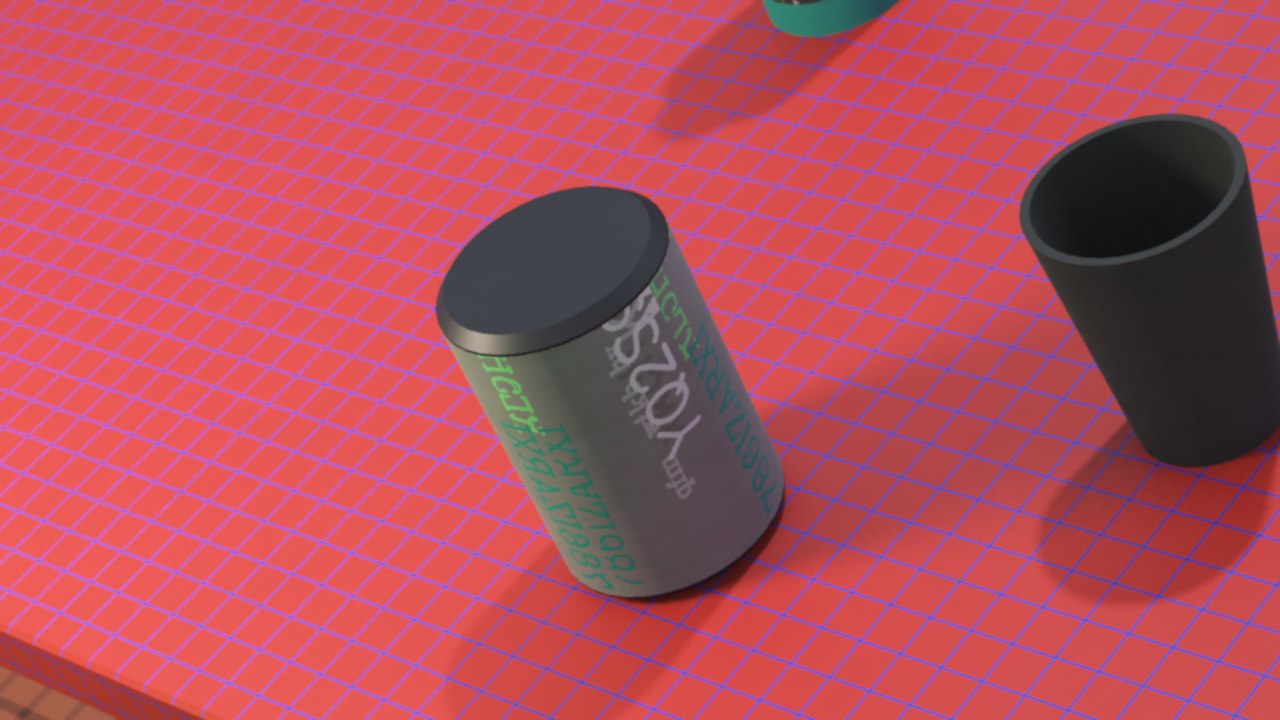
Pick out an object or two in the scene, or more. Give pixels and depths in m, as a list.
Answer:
- can [612,391]: 0.961 m

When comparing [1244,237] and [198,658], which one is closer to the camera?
[1244,237]

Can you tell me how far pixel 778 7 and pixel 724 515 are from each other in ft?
0.932

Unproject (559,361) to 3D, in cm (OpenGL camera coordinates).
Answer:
(-2.3, 0.0, -95.2)

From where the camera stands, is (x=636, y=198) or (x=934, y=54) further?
(x=934, y=54)

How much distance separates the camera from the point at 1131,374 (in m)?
0.947

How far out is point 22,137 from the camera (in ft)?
4.548

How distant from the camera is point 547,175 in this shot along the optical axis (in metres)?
1.216

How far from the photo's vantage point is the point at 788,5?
1.214m

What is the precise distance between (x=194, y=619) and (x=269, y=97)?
308 mm

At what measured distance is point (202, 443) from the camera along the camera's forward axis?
116.8 cm

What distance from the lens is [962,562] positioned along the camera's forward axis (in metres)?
0.976

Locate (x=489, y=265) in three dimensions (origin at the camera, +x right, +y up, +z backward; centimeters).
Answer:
(-4.5, 2.8, -98.3)

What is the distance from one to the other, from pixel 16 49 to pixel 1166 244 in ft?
2.261

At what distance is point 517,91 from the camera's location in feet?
4.159

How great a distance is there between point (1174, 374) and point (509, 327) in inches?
7.49

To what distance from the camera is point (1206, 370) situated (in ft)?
3.085
